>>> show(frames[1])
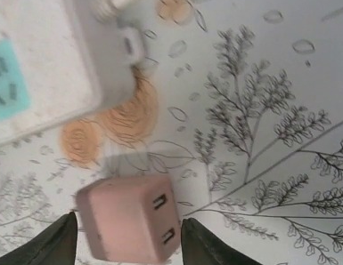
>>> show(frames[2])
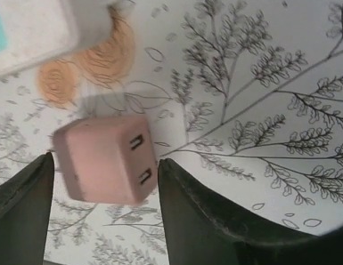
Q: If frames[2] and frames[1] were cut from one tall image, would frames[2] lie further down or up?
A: Down.
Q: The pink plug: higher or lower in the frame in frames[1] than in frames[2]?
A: Lower.
